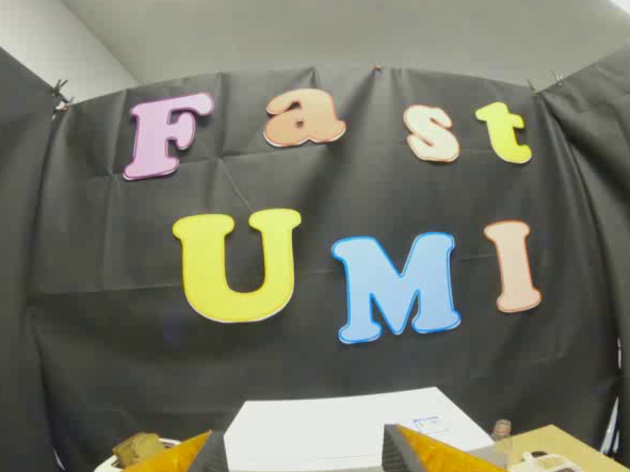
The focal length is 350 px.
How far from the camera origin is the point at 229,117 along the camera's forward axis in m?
1.039

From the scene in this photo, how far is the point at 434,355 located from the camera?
874 mm

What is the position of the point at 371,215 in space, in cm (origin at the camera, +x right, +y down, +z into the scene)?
(16.3, -6.9, 97.5)

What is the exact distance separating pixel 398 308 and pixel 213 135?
0.815m

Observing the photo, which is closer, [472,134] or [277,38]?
[472,134]

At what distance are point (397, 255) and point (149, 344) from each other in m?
0.741

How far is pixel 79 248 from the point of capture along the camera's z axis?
82.7 cm

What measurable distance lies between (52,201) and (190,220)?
1.621 feet

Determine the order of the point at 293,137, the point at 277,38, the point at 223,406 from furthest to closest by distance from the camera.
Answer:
the point at 277,38, the point at 293,137, the point at 223,406

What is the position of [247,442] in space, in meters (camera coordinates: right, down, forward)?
(-0.109, 0.383, 0.456)

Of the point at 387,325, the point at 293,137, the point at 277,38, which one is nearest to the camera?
the point at 387,325

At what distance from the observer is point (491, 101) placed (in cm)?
115.6

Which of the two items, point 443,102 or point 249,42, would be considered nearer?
point 443,102

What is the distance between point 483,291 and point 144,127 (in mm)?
1237

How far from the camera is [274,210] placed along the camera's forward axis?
37.27 inches

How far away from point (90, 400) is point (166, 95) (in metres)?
1.161

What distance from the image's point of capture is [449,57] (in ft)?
7.027

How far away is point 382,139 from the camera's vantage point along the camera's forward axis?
3.443 feet

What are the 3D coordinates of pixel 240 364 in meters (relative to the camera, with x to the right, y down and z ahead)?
(-0.194, 0.378, 0.810)

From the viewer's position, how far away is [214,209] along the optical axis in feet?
3.085

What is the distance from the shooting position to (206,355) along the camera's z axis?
80.3 cm

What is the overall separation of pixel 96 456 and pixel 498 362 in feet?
4.204
